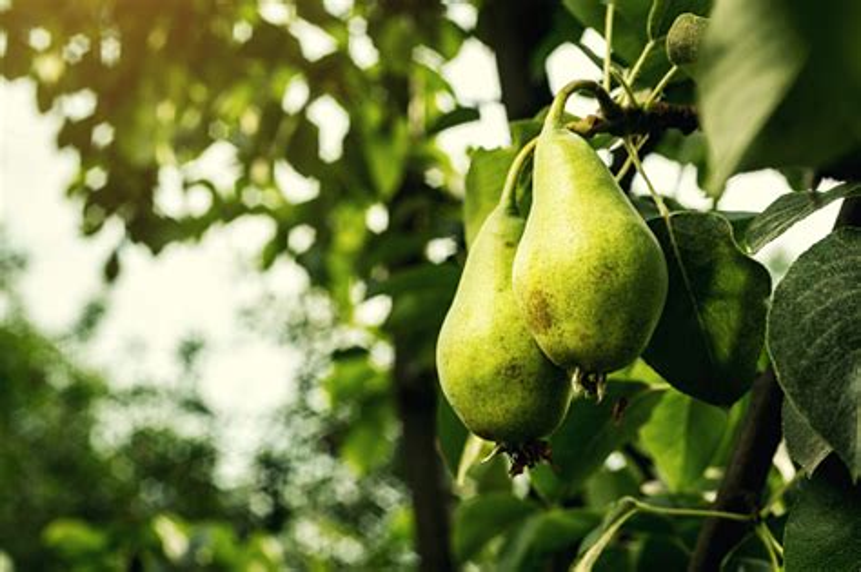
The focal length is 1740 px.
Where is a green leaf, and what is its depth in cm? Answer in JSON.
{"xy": [709, 311], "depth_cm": 65.0}
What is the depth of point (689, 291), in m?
0.66
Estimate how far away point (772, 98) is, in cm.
41.7
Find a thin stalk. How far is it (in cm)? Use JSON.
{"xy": [691, 512], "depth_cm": 73.2}
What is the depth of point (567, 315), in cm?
57.6
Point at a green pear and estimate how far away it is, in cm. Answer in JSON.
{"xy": [585, 262], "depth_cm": 57.6}
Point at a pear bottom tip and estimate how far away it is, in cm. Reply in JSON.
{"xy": [525, 454], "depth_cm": 64.4}
